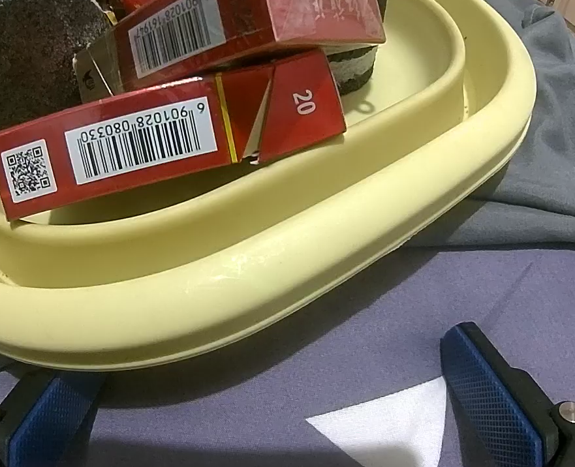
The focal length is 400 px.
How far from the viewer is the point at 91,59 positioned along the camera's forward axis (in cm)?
10.1

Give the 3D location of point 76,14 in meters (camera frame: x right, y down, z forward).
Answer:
(-0.063, -0.065, 0.096)

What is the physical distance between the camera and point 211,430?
102 millimetres

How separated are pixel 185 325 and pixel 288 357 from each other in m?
0.054

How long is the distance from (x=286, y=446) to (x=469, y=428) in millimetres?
55

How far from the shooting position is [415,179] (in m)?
0.087

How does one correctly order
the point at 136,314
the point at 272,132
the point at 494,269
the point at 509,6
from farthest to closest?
1. the point at 509,6
2. the point at 494,269
3. the point at 272,132
4. the point at 136,314

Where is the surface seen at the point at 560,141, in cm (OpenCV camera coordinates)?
(13.5, -4.2, 16.3)

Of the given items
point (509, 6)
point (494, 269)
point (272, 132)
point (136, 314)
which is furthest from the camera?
point (509, 6)

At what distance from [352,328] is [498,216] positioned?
0.238 ft

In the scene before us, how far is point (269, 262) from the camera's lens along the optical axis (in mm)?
75

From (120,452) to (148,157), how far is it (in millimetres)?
81

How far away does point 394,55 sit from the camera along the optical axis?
0.161 m

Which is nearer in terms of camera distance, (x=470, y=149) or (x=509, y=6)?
(x=470, y=149)

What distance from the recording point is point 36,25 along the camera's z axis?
0.092 m

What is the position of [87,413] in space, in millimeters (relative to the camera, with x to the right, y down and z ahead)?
(-56, 53, 98)

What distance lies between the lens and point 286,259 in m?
0.075

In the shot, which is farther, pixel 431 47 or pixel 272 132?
pixel 431 47

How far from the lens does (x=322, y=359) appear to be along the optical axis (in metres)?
0.117

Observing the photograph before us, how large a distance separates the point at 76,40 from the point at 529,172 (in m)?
0.177

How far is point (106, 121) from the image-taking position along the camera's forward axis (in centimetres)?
8.4

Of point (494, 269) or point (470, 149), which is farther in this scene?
point (494, 269)

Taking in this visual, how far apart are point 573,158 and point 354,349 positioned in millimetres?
147
